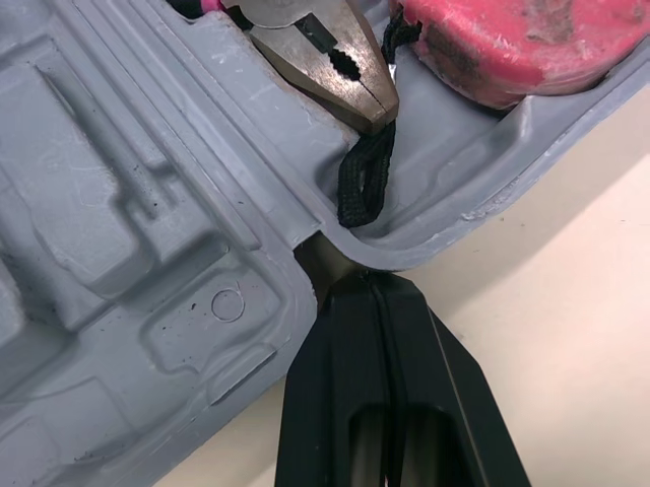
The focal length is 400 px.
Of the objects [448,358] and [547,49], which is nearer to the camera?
[448,358]

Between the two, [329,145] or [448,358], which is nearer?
[448,358]

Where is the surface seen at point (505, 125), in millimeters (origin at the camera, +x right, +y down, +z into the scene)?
(43, -29, 94)

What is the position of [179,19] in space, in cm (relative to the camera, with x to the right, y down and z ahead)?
(-3.8, -5.8, 10.0)

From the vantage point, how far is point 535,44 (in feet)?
0.29

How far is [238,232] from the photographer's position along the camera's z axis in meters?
0.08

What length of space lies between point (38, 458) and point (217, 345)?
0.05 meters

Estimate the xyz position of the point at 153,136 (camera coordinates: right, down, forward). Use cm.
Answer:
(-4.0, -2.5, 9.0)

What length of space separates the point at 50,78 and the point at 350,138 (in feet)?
0.26

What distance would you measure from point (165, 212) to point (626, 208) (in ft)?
0.42

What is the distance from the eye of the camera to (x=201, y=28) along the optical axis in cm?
9.8

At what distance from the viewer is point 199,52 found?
0.313 feet

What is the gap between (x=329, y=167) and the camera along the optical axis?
90 mm

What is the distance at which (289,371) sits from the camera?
0.07m

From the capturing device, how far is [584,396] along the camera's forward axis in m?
0.10

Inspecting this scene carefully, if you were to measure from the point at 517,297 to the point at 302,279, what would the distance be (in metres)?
0.06

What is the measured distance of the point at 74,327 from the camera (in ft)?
0.29

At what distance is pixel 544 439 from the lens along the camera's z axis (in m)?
0.10

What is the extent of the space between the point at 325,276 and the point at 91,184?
0.186 ft
